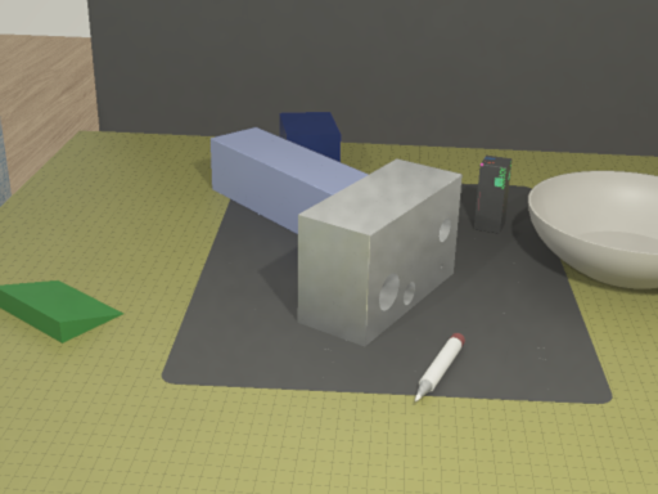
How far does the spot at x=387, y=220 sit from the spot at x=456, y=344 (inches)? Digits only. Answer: 4
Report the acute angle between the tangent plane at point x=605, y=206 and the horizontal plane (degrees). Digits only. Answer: 47
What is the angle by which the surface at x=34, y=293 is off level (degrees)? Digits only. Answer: 17
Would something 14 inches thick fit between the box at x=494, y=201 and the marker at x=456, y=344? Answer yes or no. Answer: No
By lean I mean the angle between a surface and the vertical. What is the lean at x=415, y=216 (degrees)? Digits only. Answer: 0
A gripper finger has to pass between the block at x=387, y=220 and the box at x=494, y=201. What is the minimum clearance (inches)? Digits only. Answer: 4
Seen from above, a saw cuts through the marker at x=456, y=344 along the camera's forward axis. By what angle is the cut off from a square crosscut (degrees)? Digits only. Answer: 64
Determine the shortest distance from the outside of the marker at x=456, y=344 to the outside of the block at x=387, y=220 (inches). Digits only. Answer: 2
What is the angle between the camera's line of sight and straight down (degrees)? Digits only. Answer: 64
